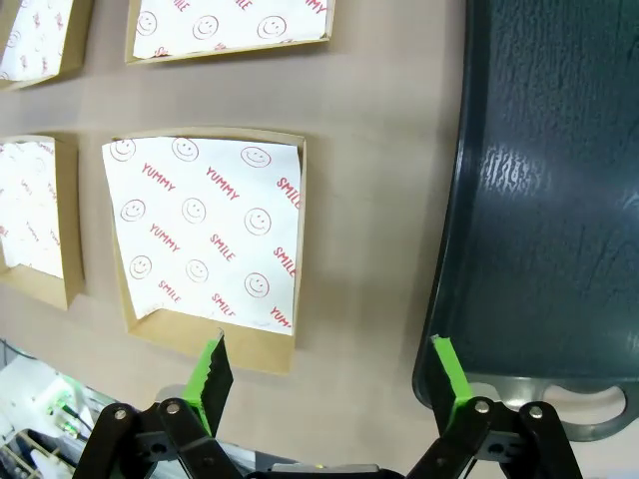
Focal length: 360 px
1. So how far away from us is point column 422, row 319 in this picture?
222mm.
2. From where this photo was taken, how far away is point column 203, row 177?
220mm.
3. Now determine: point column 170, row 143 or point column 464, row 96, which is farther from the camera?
Point column 170, row 143.
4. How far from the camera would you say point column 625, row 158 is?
161mm.
